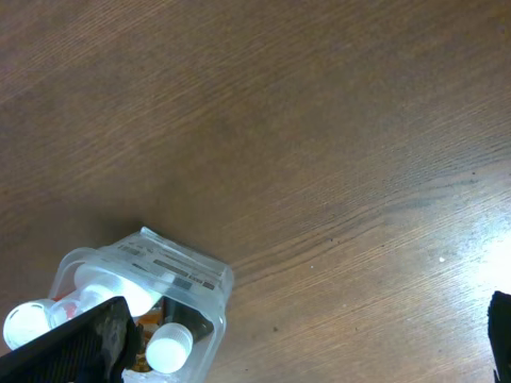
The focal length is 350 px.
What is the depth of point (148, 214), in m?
0.348
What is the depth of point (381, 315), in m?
0.364
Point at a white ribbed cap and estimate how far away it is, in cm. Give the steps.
Position in the image: (168, 349)
Edges: (151, 338), (187, 356)
Apparent size = sqrt((187 - 151)**2 + (356 - 338)**2) = 40 px
Real size ~ 3.1 cm
Depth = focal length * real size / apparent size = 350 * 3.1 / 40 = 27.1 cm
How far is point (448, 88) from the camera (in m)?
0.318
